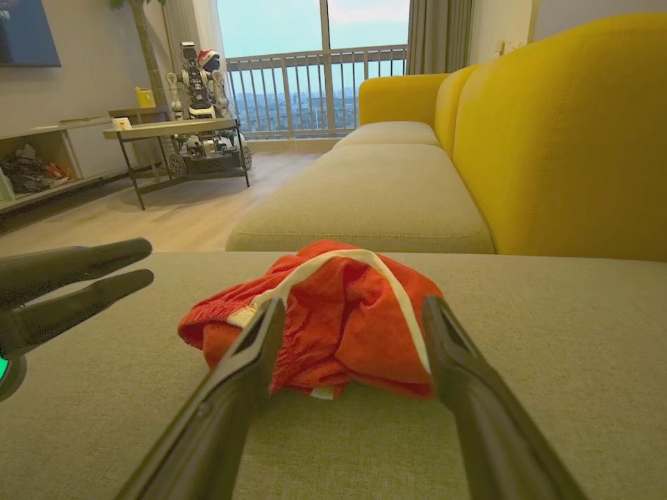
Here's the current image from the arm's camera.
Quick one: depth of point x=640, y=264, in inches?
17.3 in
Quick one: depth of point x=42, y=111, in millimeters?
2505 mm
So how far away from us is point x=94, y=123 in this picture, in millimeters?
2508 mm
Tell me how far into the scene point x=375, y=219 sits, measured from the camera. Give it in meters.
0.714 m
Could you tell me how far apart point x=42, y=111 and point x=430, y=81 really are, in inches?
110.4 in
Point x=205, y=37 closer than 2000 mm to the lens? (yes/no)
no
